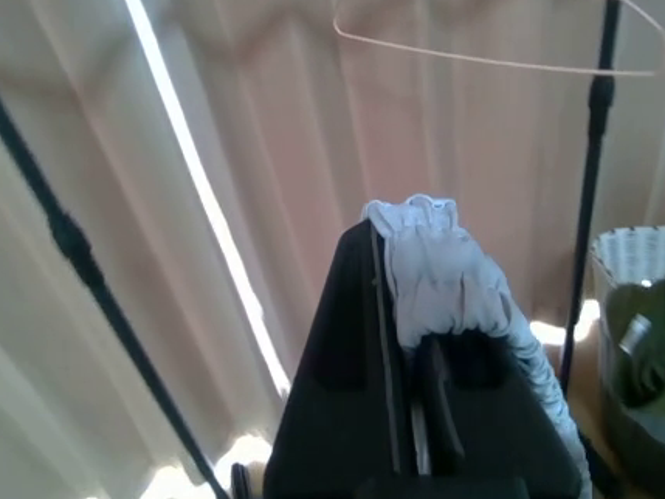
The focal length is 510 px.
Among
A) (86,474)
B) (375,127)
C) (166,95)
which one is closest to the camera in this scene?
(166,95)

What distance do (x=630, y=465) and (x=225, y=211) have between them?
3.108 feet

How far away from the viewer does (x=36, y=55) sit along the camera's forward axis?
2.197 feet

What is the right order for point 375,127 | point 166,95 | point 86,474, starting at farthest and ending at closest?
point 86,474 → point 375,127 → point 166,95

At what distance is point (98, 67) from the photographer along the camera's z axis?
68.0 centimetres

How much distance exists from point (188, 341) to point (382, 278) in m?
1.00

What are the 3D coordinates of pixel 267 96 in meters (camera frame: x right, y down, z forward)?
(-0.099, -0.232, 0.776)

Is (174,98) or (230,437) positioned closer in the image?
(174,98)

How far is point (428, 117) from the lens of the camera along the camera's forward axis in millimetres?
840

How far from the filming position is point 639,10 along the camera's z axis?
845mm

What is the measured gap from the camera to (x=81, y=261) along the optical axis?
60.0cm

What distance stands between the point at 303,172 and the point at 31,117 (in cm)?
38.7

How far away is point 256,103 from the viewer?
786 millimetres

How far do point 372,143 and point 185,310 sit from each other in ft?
1.56

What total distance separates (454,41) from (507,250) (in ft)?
1.58

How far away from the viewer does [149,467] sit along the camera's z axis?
1.19 metres

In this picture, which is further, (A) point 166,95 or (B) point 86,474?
(B) point 86,474

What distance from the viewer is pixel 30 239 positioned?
0.80 metres

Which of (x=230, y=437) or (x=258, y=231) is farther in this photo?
(x=230, y=437)

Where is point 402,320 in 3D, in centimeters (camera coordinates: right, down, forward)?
(1.2, 1.2, 8.4)

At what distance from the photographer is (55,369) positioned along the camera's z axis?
0.92 m

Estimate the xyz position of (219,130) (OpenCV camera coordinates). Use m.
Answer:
(-0.161, -0.169, 0.729)

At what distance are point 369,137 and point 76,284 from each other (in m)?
0.55
